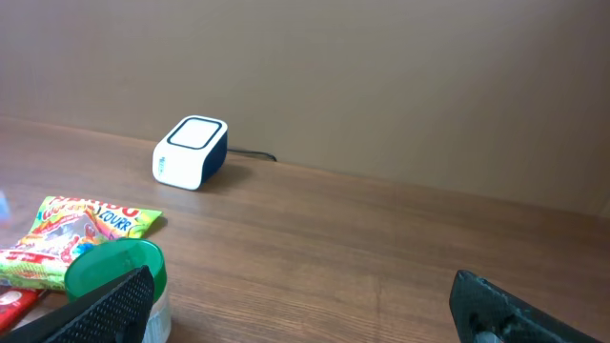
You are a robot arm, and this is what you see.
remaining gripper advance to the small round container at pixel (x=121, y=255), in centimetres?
It's 11 cm.
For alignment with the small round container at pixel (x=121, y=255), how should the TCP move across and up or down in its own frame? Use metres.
Move the gripper 0.14 m to the left and 0.09 m down.
